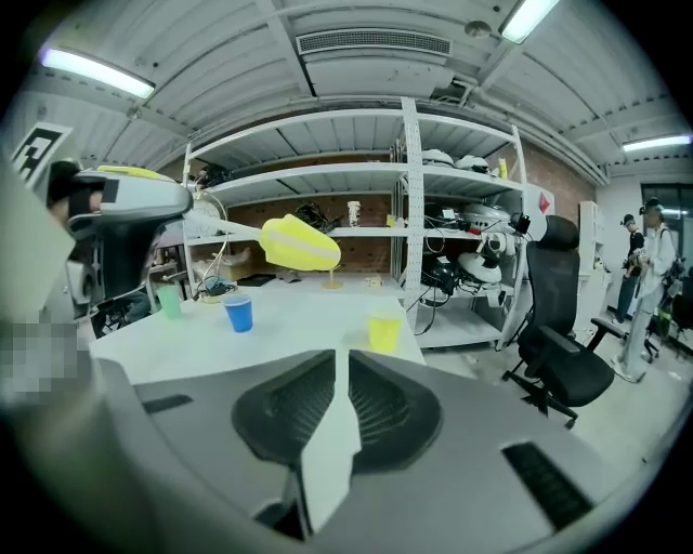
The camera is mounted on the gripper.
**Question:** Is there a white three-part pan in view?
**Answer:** no

**Question:** Give the pixel coordinates of a yellow cup.
**Answer:** (384, 332)

